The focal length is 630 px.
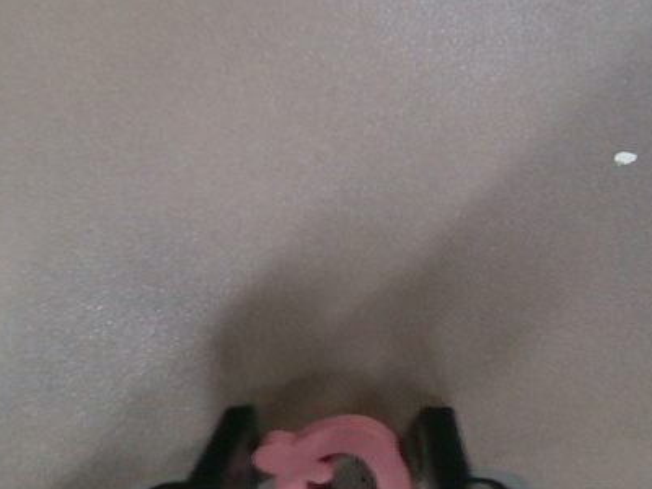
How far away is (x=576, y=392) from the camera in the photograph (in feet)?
0.49

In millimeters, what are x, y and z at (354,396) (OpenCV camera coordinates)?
(7, 37, 155)

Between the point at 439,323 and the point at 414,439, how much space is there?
2.9 cm

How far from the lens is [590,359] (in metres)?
0.15

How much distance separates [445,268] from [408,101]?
40 mm

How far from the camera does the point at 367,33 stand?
0.14 meters

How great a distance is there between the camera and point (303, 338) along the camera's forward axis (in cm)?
15.5

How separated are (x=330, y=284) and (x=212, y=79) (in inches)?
2.19

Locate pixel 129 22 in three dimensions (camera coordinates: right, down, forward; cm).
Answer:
(-4.6, -5.2, 14.8)

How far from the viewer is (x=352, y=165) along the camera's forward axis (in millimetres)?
147

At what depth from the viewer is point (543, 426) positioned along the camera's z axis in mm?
151

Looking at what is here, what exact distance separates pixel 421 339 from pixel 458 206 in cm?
3.3

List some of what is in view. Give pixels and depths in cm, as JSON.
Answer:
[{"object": "pink letter", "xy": [341, 480], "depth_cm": 15.5}]

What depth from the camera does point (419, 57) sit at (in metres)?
0.14

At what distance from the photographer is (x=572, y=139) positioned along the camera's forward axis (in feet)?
0.46
